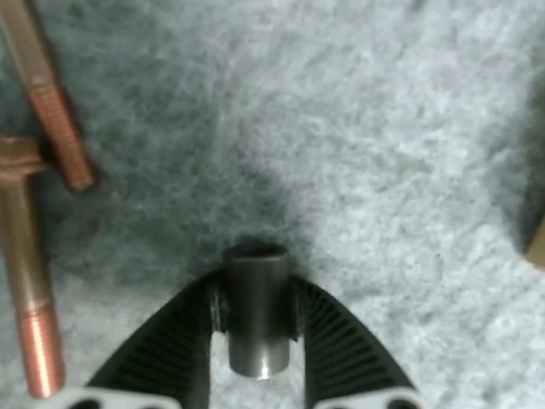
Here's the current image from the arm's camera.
From the viewpoint of this photo, the surface at (x=319, y=107) is 0.110 m away.
From the viewpoint of this photo, the sleeve @ (x=255, y=319) is 0.102 m away.
From the viewpoint of this photo, the surface at (x=257, y=14) is 0.106 m away.
From the viewpoint of this photo, the surface at (x=369, y=74) is 0.110 m away.
From the viewpoint of this photo, the surface at (x=521, y=180) is 0.115 m away.
From the viewpoint of this photo, the surface at (x=78, y=47) is 0.105 m away.
